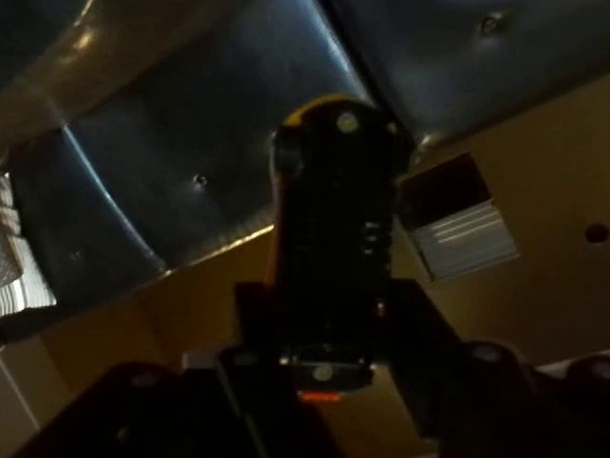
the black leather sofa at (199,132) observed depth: 1.276 meters
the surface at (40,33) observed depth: 0.719 meters
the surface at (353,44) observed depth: 1.168 meters
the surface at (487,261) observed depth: 3.467 meters
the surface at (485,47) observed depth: 1.130 meters
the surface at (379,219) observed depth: 0.179 meters
